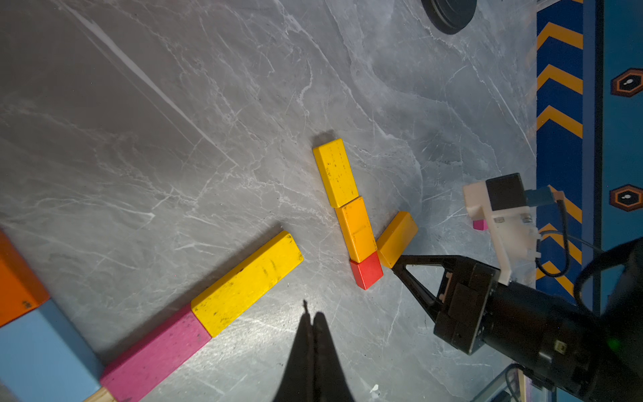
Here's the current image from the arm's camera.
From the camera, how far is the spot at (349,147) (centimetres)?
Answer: approximately 24.5 centimetres
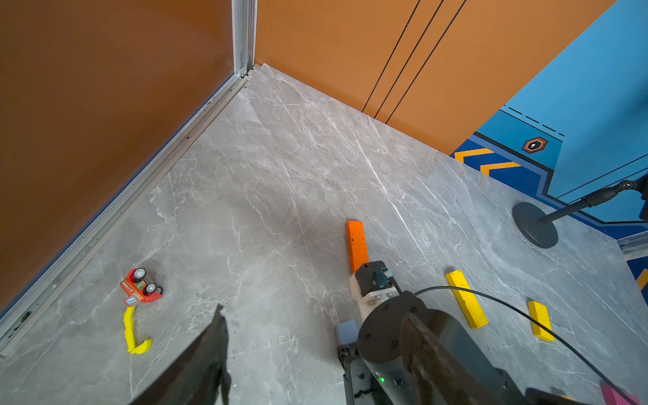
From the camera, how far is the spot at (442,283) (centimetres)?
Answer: approximately 42.6 centimetres
